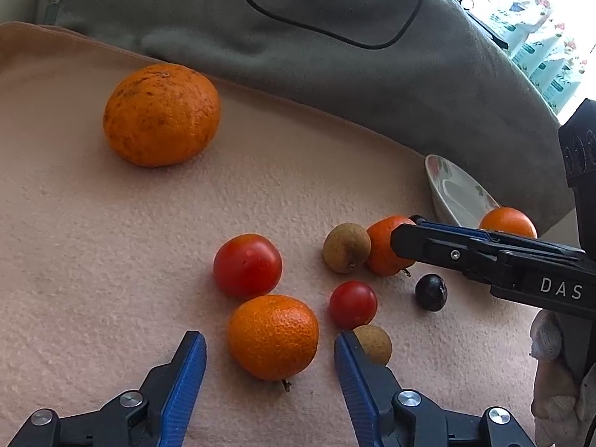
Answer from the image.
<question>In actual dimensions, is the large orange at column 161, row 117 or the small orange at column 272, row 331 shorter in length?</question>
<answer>the small orange</answer>
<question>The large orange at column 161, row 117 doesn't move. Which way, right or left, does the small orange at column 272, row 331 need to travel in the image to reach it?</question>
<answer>left</answer>
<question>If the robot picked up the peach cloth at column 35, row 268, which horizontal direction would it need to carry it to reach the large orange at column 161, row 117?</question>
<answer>right</answer>
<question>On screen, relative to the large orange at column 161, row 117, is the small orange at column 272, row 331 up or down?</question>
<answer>down</answer>
